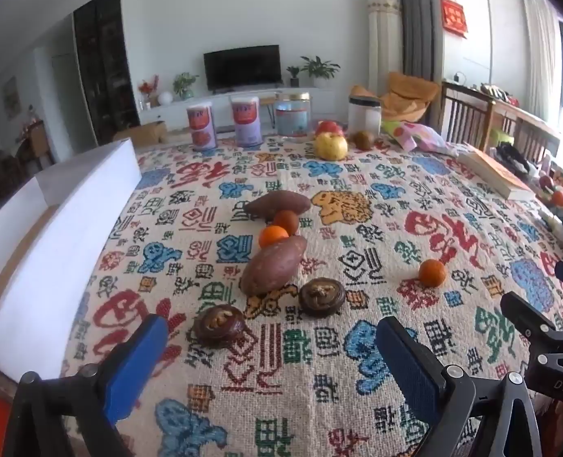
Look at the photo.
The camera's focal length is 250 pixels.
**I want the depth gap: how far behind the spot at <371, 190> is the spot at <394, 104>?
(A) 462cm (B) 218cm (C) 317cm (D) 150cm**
(D) 150cm

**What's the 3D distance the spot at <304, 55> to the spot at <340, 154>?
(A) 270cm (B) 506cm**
(A) 270cm

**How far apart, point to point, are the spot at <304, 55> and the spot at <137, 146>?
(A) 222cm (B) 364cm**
(A) 222cm

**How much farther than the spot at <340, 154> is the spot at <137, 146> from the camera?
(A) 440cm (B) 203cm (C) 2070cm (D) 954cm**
(B) 203cm

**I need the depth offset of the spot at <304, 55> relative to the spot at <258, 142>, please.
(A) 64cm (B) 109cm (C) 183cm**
(C) 183cm

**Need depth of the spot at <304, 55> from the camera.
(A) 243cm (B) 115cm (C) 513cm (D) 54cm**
(A) 243cm

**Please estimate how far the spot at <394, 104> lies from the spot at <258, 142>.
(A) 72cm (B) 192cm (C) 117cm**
(B) 192cm

